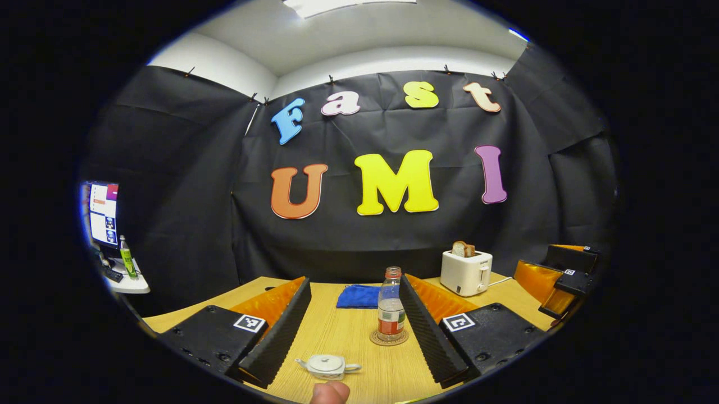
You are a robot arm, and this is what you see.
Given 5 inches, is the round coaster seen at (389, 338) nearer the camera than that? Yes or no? no
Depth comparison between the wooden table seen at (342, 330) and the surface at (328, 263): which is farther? the surface at (328, 263)
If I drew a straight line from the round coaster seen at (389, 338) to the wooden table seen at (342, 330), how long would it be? 5.1 inches
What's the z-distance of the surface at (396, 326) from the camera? 10.7 inches
